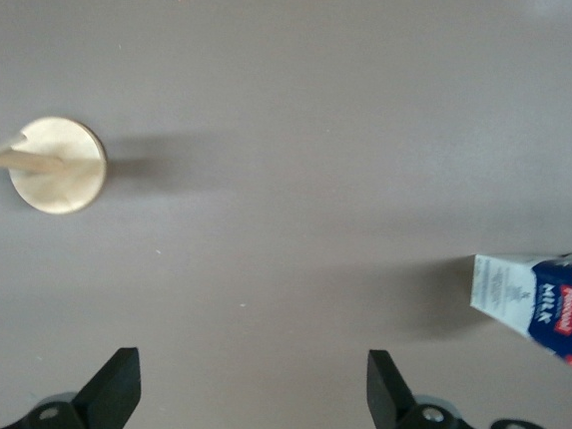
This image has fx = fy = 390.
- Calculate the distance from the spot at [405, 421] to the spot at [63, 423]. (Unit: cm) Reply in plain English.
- The distance is about 9.0 centimeters.
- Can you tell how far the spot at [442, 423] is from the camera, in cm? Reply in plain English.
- Roughly 10.0 centimeters.
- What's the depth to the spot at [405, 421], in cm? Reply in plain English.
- Around 10.3 centimeters.
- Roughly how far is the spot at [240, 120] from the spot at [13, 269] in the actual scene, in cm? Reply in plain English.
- Just about 37.2 centimeters.
